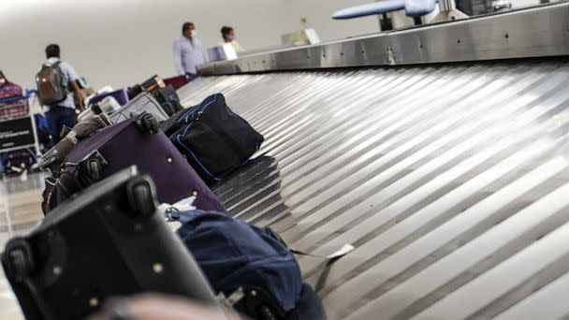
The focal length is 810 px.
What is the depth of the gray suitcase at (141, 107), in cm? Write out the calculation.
Edge pixels: (109, 118), (169, 116)
Physical size ≈ 38.4 cm
Size in the image = √((169 − 109)² + (118 − 116)²) = 60 px
Distance from the camera = focal length × physical size ÷ size in the image = 810 × 38.4 ÷ 60 = 518.4 cm
